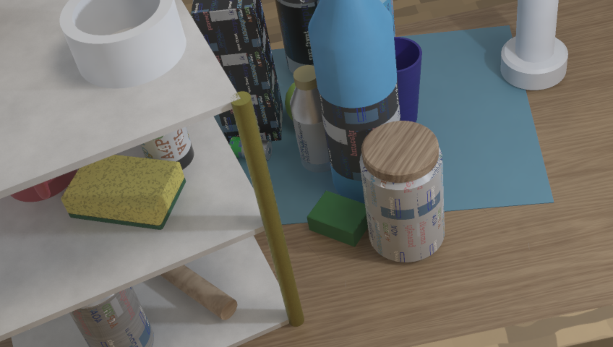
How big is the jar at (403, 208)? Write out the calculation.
True size ~ 15.9 cm
Edges: (399, 120), (406, 261)
Size in the image = sqrt((406 - 399)**2 + (261 - 120)**2) = 141 px
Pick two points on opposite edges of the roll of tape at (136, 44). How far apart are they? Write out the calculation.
True size ~ 9.8 cm
Edges: (68, 44), (185, 44)
Size in the image = 185 - 68 = 117 px
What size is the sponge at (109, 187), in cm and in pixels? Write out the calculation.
True size ~ 10.7 cm
Edges: (70, 182), (177, 197)
Size in the image = sqrt((177 - 70)**2 + (197 - 182)**2) = 108 px
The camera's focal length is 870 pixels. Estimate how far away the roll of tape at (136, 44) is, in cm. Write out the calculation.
Depth = focal length * true size / size in the image = 870 * 9.8 / 117 = 72.9 cm
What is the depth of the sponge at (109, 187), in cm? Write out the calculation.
Depth = focal length * true size / size in the image = 870 * 10.7 / 108 = 86.2 cm
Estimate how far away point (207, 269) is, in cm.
98.9
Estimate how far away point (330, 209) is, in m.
1.002
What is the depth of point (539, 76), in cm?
110.9
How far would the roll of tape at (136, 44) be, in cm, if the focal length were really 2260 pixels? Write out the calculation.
Depth = focal length * true size / size in the image = 2260 * 9.8 / 117 = 189.3 cm
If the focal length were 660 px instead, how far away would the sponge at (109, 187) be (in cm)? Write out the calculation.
Depth = focal length * true size / size in the image = 660 * 10.7 / 108 = 65.4 cm
